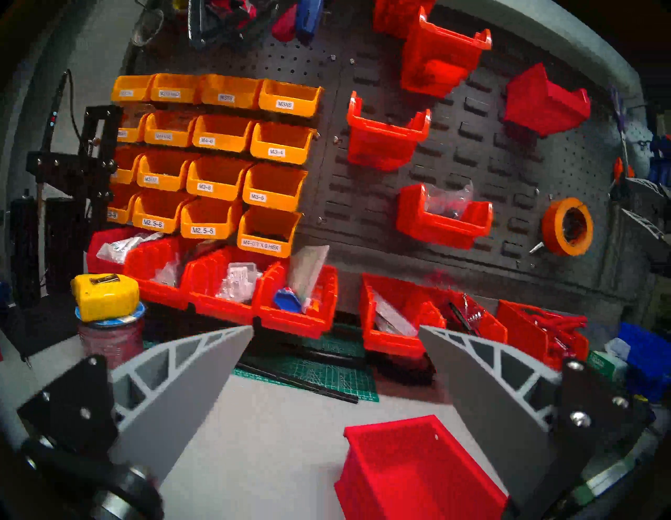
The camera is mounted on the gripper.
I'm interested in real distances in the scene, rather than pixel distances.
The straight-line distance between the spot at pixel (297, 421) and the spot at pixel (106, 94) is 92 centimeters.
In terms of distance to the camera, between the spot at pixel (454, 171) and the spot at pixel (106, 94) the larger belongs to the spot at pixel (106, 94).
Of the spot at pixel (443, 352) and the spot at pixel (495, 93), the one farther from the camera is the spot at pixel (495, 93).
